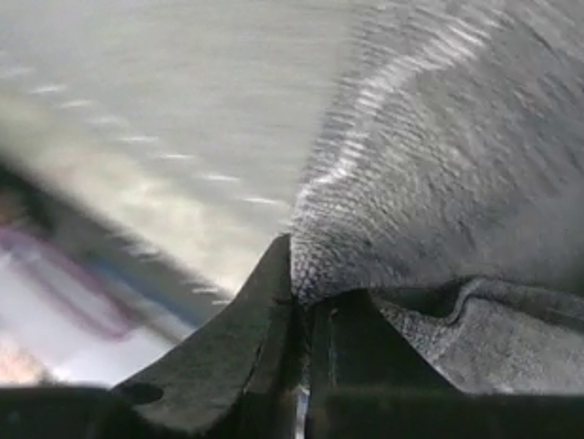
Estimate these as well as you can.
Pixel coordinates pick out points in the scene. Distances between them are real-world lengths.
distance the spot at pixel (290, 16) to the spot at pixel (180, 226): 192mm
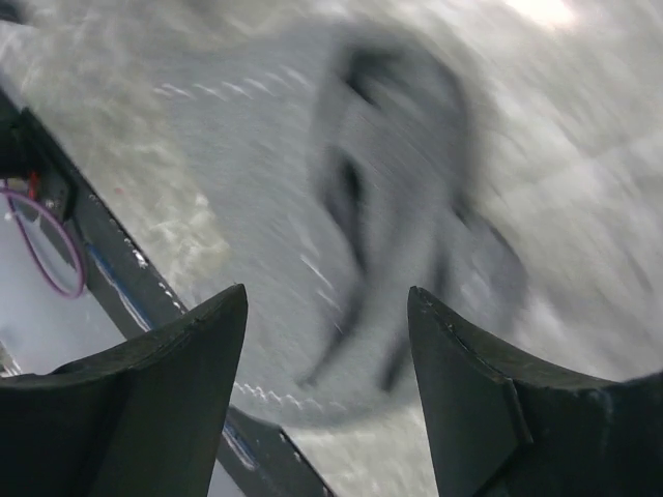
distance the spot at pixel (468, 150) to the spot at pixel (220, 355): 160mm
